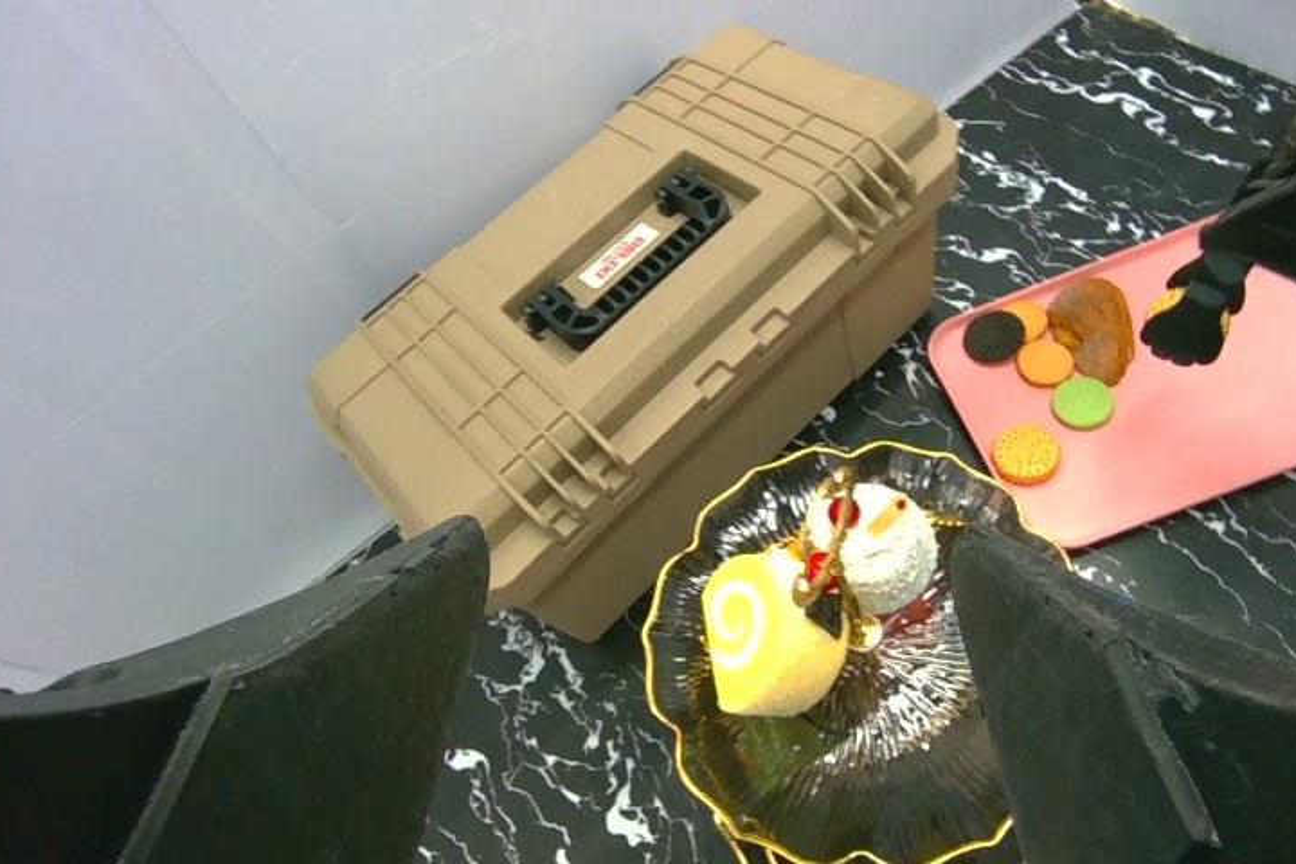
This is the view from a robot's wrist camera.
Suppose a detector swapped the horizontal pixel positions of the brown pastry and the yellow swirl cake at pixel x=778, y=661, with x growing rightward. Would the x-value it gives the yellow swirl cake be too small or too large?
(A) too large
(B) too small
A
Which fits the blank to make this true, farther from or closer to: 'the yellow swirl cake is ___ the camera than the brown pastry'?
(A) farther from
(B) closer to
B
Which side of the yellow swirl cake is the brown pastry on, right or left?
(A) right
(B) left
A
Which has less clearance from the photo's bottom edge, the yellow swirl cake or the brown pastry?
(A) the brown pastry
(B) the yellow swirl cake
B
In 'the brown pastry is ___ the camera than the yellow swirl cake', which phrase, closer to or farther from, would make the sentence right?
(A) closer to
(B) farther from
B
